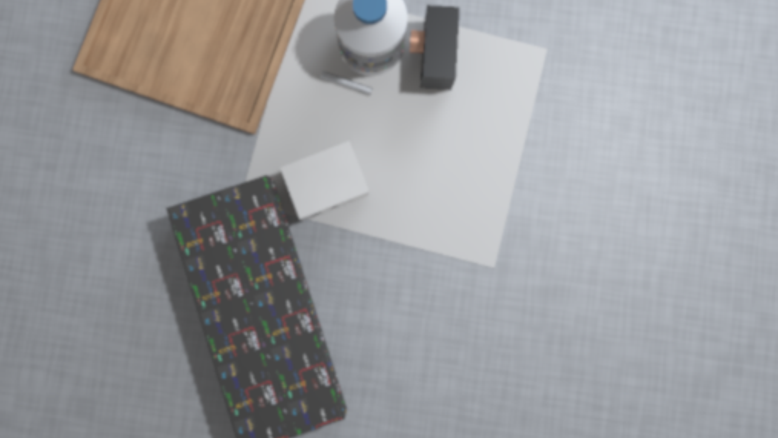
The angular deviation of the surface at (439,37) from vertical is 90 deg.
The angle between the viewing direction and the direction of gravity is 3 deg.
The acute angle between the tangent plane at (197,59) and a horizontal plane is 0 deg.
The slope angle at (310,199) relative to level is 0 deg.
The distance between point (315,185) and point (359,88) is 11.2 cm.
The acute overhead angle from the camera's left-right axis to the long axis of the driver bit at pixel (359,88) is 19 deg.
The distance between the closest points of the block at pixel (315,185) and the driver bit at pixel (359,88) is 5.4 cm.
